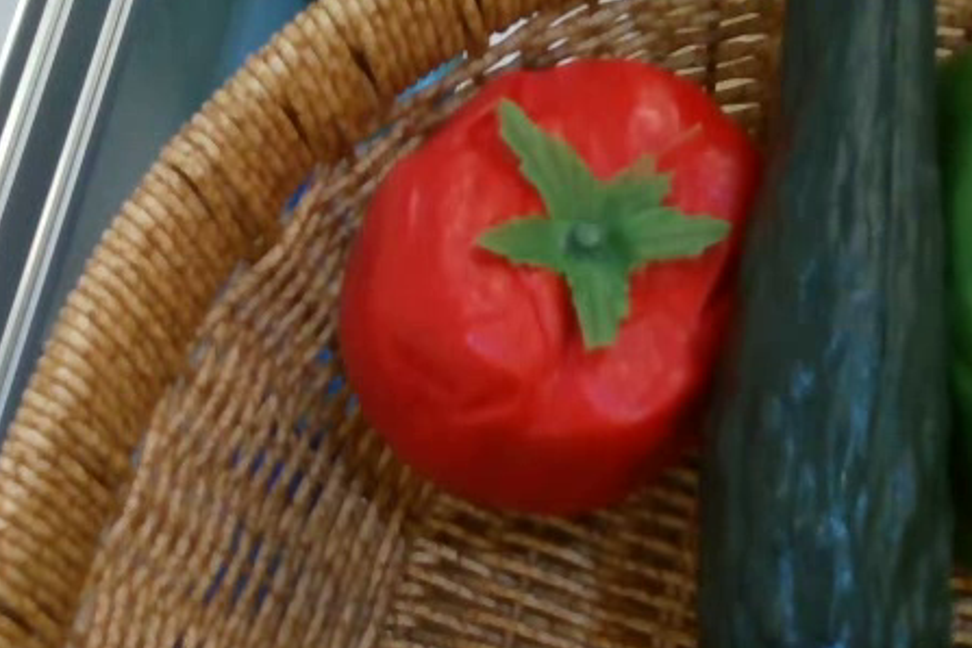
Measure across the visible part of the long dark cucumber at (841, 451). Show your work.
Real size ≈ 3.2 cm
Opposite edges: (708, 453), (947, 451)
Size in the image = √((947 - 708)² + (453 - 451)²) = 239 px
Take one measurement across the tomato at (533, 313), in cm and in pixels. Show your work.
Real size ≈ 7.2 cm
Opposite edges: (493, 504), (586, 62)
Size in the image = √((586 - 493)² + (504 - 62)²) = 452 px
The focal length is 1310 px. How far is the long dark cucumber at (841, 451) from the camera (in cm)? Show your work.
Distance from the camera = focal length × real size / size in the image = 1310 × 3.2 / 239 = 17.5 cm
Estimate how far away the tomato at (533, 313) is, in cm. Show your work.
Distance from the camera = focal length × real size / size in the image = 1310 × 7.2 / 452 = 20.9 cm
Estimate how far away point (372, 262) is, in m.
0.202
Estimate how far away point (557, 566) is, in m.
0.255
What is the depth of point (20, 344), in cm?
34.5
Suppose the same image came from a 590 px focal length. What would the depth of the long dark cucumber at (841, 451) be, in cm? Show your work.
Distance from the camera = focal length × real size / size in the image = 590 × 3.2 / 239 = 7.9 cm
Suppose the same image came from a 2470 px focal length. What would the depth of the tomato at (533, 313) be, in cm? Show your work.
Distance from the camera = focal length × real size / size in the image = 2470 × 7.2 / 452 = 39.3 cm
